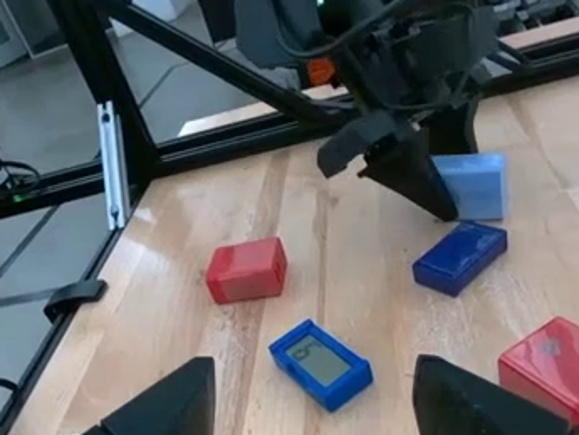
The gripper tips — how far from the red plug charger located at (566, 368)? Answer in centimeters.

20.2 centimeters.

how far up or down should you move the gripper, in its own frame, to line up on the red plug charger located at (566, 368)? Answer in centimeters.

Down 7.3 centimeters.

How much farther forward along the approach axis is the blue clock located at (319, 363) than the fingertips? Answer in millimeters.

199 millimeters.

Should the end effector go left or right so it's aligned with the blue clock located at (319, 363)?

Right.

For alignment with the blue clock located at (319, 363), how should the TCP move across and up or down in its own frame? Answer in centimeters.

Right 2.5 centimeters / down 10.7 centimeters.

